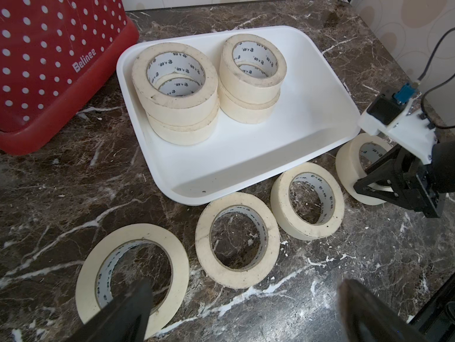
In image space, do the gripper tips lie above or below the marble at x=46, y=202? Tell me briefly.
In the picture, the gripper tips are below the marble at x=46, y=202.

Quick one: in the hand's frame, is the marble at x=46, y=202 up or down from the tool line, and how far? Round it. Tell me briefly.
It's 6 centimetres down.

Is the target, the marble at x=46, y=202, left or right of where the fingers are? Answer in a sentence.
To reach the marble at x=46, y=202, the hand has to go left.

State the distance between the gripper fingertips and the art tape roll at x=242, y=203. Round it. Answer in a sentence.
The gap between the jaw tips and the art tape roll at x=242, y=203 is about 19 centimetres.

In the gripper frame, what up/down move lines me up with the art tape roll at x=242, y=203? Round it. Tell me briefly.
It's 7 centimetres down in the gripper's frame.

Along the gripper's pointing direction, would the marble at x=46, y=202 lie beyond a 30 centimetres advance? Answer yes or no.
No.

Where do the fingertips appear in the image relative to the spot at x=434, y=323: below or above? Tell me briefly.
In the image, the fingertips are above the spot at x=434, y=323.

